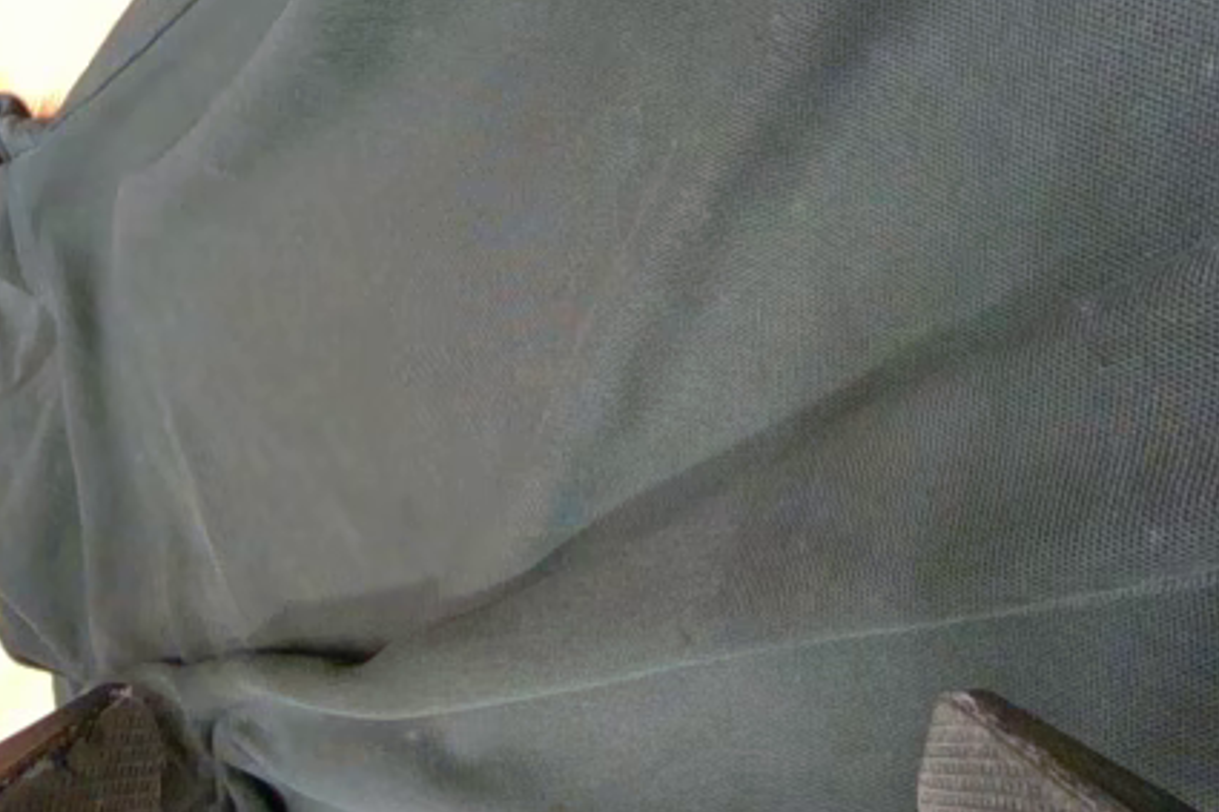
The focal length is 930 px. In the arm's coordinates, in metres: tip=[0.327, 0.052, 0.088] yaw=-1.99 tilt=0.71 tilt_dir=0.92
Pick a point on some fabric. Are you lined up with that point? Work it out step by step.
Fabric: pixel (715, 322)
Spot straight below the gripper: (887, 481)
Gap right in the picture ~ -0.039 m
Gap up in the picture ~ 0.023 m
Picture right, in the arm's axes = (cos(yaw), sin(yaw)) = (cos(-1.99), sin(-1.99)) = (-0.407, -0.913)
Picture up, in the arm's axes = (-sin(yaw), cos(yaw)) = (0.913, -0.407)
Move = gap right * picture right + gap up * picture up = -0.039 * (-0.407, -0.913) + 0.023 * (0.913, -0.407) = (0.037, 0.026) m
Target = tip + move = (0.327, 0.052) + (0.037, 0.026) = (0.364, 0.078) m
Distance to move = sqrt(0.037**2 + 0.026**2) = 0.045 m
Lined up (within 0.02 m)? 0.045 >= 0.02, so no
